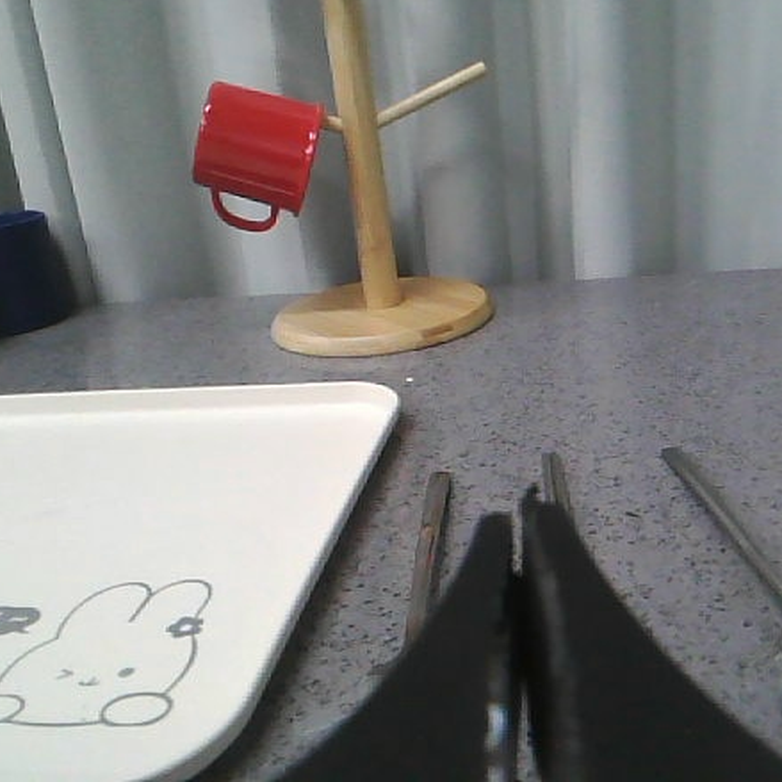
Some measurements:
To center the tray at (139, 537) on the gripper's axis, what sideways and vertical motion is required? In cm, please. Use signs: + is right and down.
[-15.1, 12.8]

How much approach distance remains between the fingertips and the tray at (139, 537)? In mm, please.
202

